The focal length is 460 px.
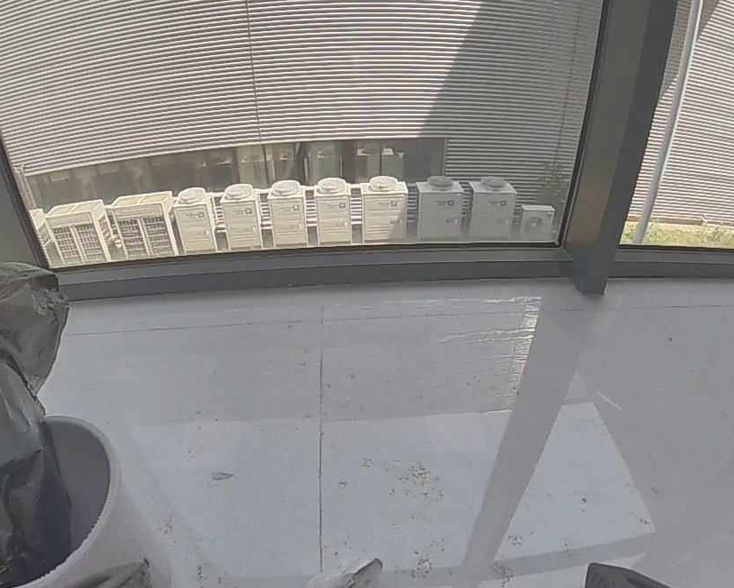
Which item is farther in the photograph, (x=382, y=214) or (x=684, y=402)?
(x=382, y=214)

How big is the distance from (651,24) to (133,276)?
1283 millimetres

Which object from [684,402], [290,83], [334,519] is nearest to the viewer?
[334,519]

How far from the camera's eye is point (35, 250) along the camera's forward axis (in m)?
1.082

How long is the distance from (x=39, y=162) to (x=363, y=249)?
2.786ft

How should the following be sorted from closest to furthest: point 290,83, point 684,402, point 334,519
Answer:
point 334,519, point 684,402, point 290,83

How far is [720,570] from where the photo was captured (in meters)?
0.503

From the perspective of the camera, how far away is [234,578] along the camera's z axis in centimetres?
54.3

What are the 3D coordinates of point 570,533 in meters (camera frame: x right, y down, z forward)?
(0.303, 0.348, 0.587)

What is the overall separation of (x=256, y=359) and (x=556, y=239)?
843 mm

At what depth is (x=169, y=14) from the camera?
86.3cm

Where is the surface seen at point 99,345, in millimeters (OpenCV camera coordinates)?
(-609, 106, 955)

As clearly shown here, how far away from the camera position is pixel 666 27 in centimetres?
76.0

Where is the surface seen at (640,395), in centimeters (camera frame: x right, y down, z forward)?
(54.6, 19.1, 81.4)

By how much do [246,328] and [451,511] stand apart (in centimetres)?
59.4

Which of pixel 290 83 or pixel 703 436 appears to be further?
pixel 290 83

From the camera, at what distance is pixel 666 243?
1212 mm

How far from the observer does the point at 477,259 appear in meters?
1.132

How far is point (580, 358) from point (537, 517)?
402mm

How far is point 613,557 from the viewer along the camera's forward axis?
0.546m

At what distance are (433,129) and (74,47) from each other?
0.832 metres

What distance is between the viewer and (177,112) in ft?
3.196

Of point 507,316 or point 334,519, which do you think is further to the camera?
point 507,316
